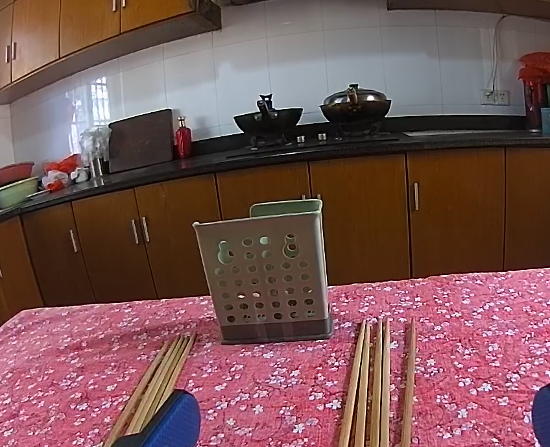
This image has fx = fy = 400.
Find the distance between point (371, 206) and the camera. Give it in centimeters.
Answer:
154.7 cm
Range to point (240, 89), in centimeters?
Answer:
207.9 cm
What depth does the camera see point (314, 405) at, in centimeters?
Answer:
31.2 cm
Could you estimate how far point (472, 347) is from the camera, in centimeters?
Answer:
35.0 cm
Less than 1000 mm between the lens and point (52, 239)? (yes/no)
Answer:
no
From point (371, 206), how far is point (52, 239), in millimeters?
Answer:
1546 mm
